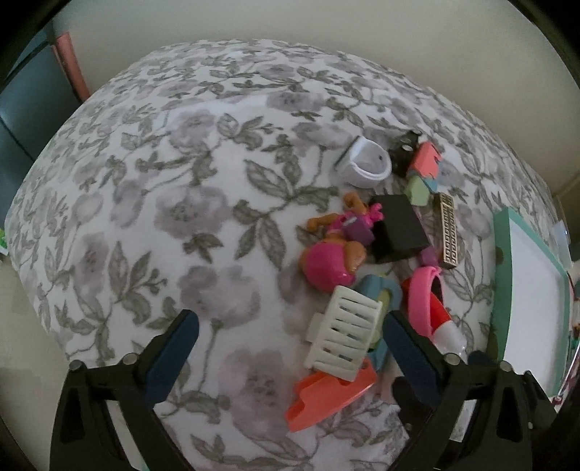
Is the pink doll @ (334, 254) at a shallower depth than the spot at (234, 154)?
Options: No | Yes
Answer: Yes
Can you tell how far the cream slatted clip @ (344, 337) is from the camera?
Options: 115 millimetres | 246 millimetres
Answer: 115 millimetres
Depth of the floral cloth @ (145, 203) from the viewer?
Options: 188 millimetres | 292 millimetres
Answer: 188 millimetres
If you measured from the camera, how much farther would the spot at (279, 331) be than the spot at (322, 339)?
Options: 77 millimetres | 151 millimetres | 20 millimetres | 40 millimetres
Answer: 40 millimetres
